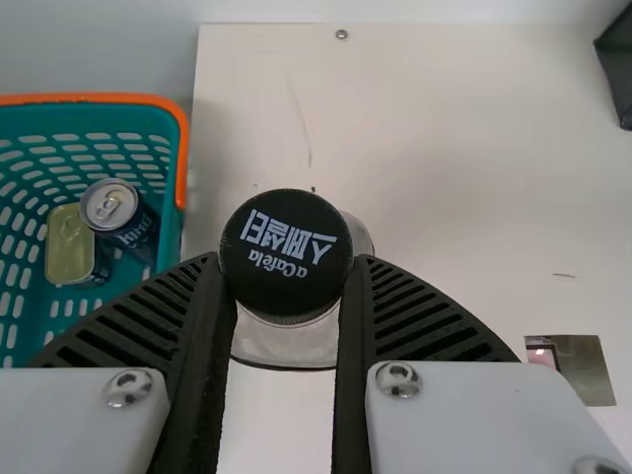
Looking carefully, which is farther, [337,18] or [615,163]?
[337,18]

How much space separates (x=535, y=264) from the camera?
1.251ft

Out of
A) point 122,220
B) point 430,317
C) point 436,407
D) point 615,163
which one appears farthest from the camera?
point 615,163

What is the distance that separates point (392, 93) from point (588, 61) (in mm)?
247

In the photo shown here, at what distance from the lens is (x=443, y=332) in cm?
8.8

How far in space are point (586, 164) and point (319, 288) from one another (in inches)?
17.01

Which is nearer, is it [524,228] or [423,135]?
[524,228]

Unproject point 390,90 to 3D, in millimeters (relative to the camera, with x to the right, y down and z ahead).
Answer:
(84, -166, 445)

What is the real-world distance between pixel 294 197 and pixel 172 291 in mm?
44

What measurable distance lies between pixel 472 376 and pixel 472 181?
1.232 feet

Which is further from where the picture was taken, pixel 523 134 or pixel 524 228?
pixel 523 134

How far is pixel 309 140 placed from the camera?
1.382ft

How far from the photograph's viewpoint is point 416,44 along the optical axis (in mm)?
469

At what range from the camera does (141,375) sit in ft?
0.227

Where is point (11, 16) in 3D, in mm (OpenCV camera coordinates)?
(-348, -252, 443)

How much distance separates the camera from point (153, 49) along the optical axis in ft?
1.622

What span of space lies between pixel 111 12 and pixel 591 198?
567mm

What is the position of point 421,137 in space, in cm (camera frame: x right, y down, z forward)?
(11.4, -10.8, 42.6)

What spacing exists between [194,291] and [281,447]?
27.0cm

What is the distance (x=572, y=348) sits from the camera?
35.6 cm

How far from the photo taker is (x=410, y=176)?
41.0 cm

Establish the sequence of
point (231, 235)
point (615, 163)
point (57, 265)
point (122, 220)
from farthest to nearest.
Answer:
1. point (57, 265)
2. point (615, 163)
3. point (122, 220)
4. point (231, 235)

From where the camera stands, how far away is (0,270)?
0.438 metres
